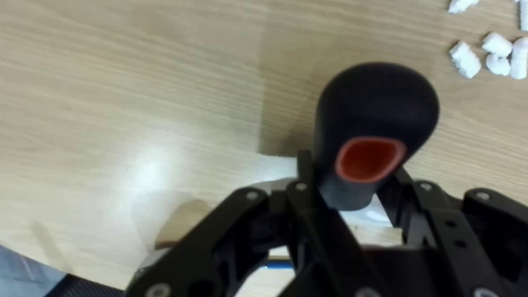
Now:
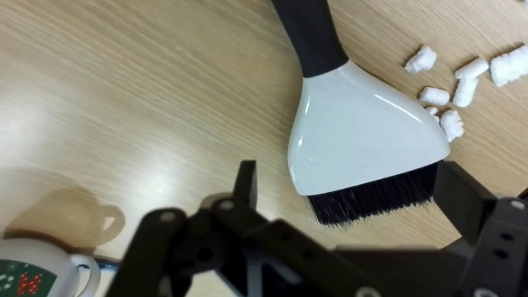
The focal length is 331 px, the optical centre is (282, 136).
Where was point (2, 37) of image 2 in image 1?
[114, 95]
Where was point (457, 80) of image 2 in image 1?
[517, 3]
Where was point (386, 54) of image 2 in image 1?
[425, 4]
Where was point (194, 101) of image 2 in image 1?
[260, 104]
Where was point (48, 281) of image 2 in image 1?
hidden
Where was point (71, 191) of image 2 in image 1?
[190, 203]
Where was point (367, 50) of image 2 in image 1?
[403, 7]
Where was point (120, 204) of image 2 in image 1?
hidden
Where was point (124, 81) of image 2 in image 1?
[202, 103]
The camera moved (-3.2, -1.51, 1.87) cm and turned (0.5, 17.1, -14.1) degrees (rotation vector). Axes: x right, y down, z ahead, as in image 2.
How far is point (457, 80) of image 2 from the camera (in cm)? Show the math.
In image 1: (517, 3)
Lens distortion: small
Without the rotation = (517, 3) rotated by (-0.5, -17.1, 14.1) degrees = (411, 67)
Shift in x = 411 - 457 = -46 px
Pixels from centre = 411 - 282 = 129 px
Depth = (focal length · move right - pixels from centre · move ahead) / shift = (331 · (-3.2) - 129 · 1.87) / (-46) = (-1059.2 - 241.23) / (-46) = -1300.43 / (-46) = 28.3 cm
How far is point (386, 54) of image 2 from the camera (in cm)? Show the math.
In image 1: (425, 4)
Lens distortion: small
Without the rotation = (425, 4) rotated by (-0.5, -17.1, 14.1) degrees = (343, 43)
Shift in x = 343 - 386 = -43 px
Pixels from centre = 343 - 282 = 61 px
Depth = (focal length · move right - pixels from centre · move ahead) / shift = (331 · (-3.2) - 61 · 1.87) / (-43) = (-1059.2 - 114.07) / (-43) = -1173.27 / (-43) = 27.3 cm
